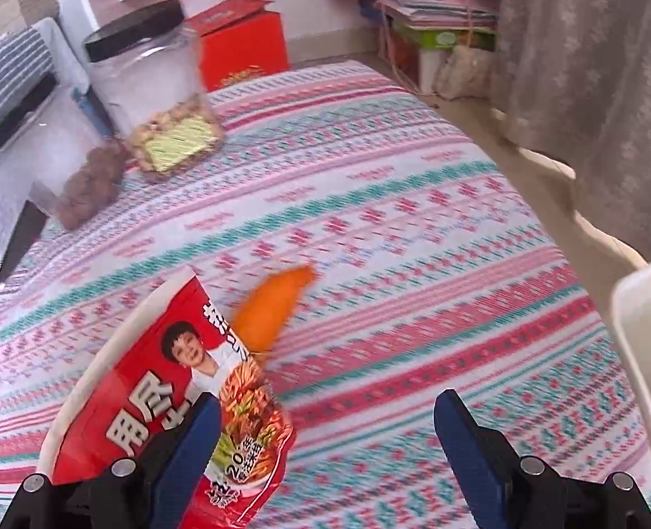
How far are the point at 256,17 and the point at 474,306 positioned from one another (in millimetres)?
758

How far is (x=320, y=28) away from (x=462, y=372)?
1189mm

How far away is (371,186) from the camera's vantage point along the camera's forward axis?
0.281m

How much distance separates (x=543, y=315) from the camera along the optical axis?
0.201 m

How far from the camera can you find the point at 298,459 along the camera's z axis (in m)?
0.169

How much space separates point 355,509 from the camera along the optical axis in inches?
5.90

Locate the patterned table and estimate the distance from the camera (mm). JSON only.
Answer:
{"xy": [419, 275], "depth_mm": 228}

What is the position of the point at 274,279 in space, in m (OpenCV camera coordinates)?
(-0.032, 0.009, 0.213)

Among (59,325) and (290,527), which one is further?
(59,325)

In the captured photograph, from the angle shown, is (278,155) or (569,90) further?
(569,90)

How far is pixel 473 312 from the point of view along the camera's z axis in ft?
0.687

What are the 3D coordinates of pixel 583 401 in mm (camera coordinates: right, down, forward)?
(169, 82, 164)

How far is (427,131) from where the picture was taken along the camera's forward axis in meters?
0.318

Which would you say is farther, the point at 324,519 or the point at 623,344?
the point at 623,344

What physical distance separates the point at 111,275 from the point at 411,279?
9.64 inches

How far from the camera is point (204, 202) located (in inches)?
11.31

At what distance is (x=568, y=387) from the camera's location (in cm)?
17.1

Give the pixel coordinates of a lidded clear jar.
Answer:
(151,91)

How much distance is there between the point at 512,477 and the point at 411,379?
0.131m
